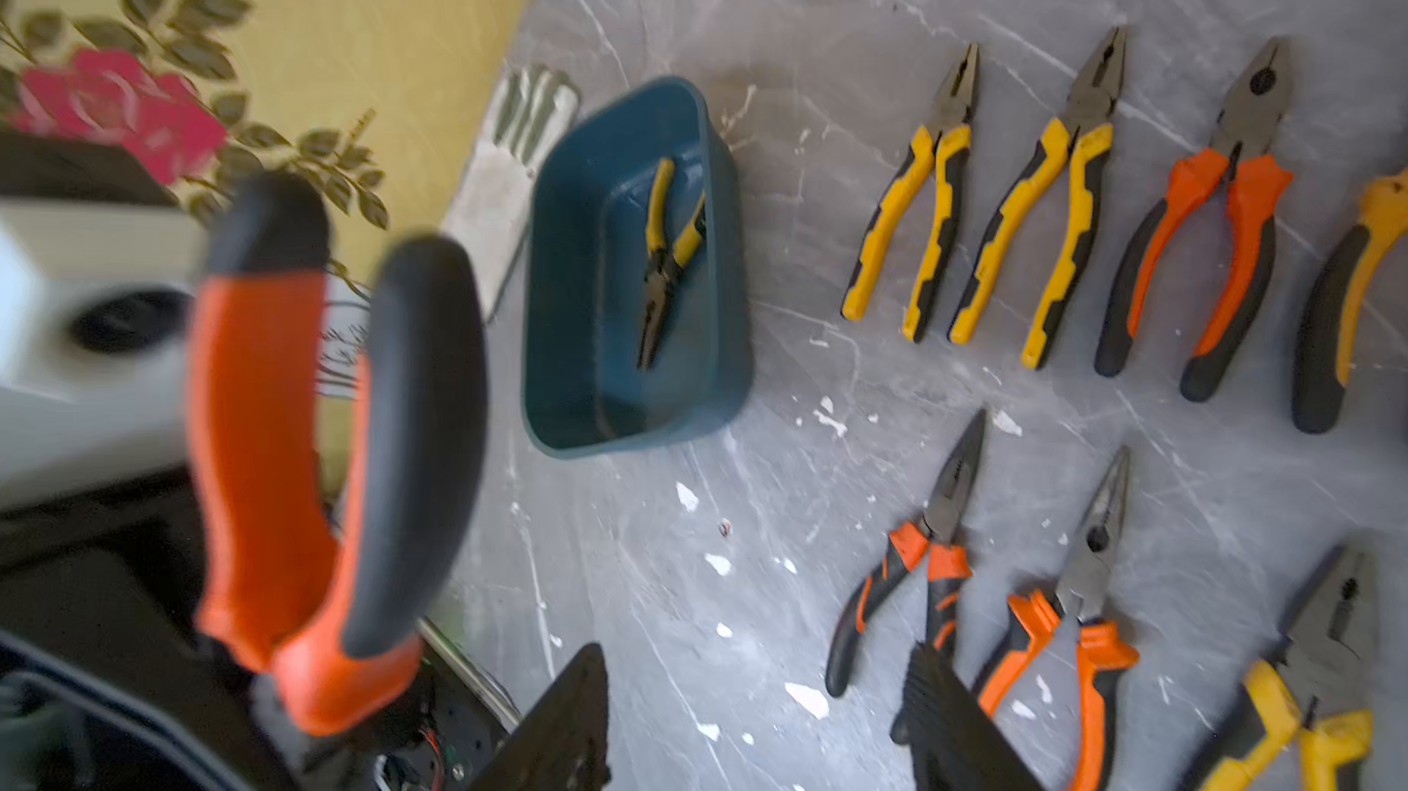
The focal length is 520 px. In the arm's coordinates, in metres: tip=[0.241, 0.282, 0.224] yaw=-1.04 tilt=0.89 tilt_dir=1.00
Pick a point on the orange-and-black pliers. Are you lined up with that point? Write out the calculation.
Orange-and-black pliers: pixel (1238, 158)
Spot straight below the gripper: (945, 596)
Gap right in the image ≈ 0.149 m
Gap up in the image ≈ 0.184 m
Image right, in the arm's axes = (cos(yaw), sin(yaw)) = (cos(-1.04), sin(-1.04)) = (0.506, -0.862)
Image up, in the arm's axes = (-sin(yaw), cos(yaw)) = (0.862, 0.506)
Move = gap right × image right + gap up × image up = 0.149 × (0.506, -0.862) + 0.184 × (0.862, 0.506) = (0.234, -0.035) m
New position = tip + move = (0.241, 0.282) + (0.234, -0.035) = (0.475, 0.247) m
Length of the move = √(0.234² + (-0.035)²) = 0.237 m
Lined up (within 0.02 m)? 0.237 ≥ 0.02, so no
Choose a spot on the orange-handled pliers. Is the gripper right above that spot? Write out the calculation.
Orange-handled pliers: pixel (1036, 613)
Spot straight below the gripper: (945, 596)
Gap right in the image ≈ 0.040 m
Gap up in the image ≈ -0.005 m
Image right, in the arm's axes = (cos(yaw), sin(yaw)) = (cos(-1.04), sin(-1.04)) = (0.506, -0.862)
Image up, in the arm's axes = (-sin(yaw), cos(yaw)) = (0.862, 0.506)
Move = gap right × image right + gap up × image up = 0.040 × (0.506, -0.862) + (-0.005) × (0.862, 0.506) = (0.016, -0.037) m
New position = tip + move = (0.241, 0.282) + (0.016, -0.037) = (0.257, 0.245) m
Length of the move = √(0.016² + (-0.037)²) = 0.040 m
Lined up (within 0.02 m)? 0.040 ≥ 0.02, so no
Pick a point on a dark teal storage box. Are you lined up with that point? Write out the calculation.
Dark teal storage box: pixel (598, 403)
Spot straight below the gripper: (945, 596)
Gap right in the image ≈ -0.248 m
Gap up in the image ≈ 0.123 m
Image right, in the arm's axes = (cos(yaw), sin(yaw)) = (cos(-1.04), sin(-1.04)) = (0.506, -0.862)
Image up, in the arm's axes = (-sin(yaw), cos(yaw)) = (0.862, 0.506)
Move = gap right × image right + gap up × image up = -0.248 × (0.506, -0.862) + 0.123 × (0.862, 0.506) = (-0.019, 0.276) m
New position = tip + move = (0.241, 0.282) + (-0.019, 0.276) = (0.222, 0.558) m
Length of the move = √((-0.019)² + 0.276²) = 0.277 m
Lined up (within 0.02 m)? 0.277 ≥ 0.02, so no
